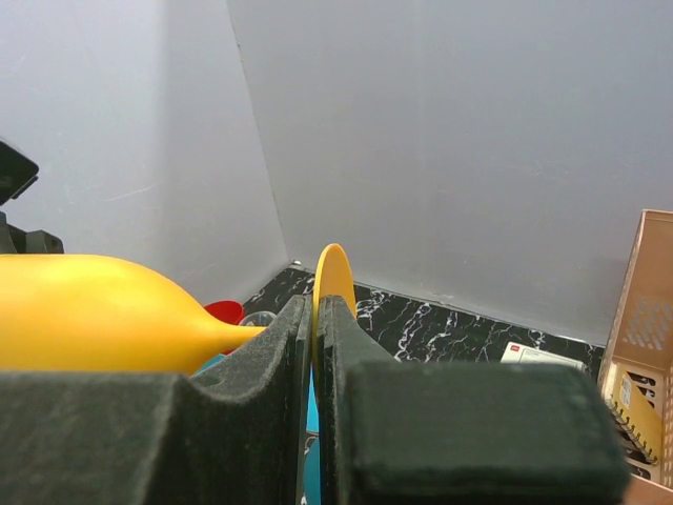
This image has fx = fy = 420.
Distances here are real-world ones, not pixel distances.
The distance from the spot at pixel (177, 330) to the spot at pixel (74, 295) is 0.041m.
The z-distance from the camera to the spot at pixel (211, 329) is 0.177m.
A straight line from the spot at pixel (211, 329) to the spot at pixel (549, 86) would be 0.606m long.
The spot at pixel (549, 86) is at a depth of 0.584m.
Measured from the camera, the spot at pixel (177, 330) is 0.168m away.
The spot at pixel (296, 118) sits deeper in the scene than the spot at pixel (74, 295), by 0.691m.
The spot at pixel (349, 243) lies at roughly 0.940m from the camera.
